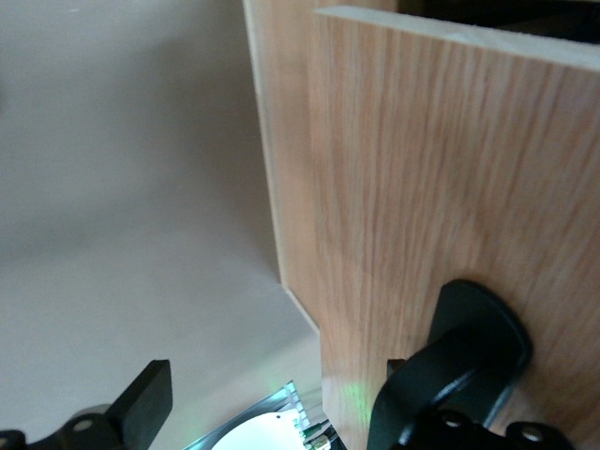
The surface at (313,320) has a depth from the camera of 16 inches.
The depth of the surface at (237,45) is 11 inches.
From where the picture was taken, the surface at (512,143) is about 4 inches away.
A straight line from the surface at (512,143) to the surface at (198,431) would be 23 inches long.
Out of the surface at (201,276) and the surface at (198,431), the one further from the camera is the surface at (198,431).
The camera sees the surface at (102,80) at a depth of 10 inches.
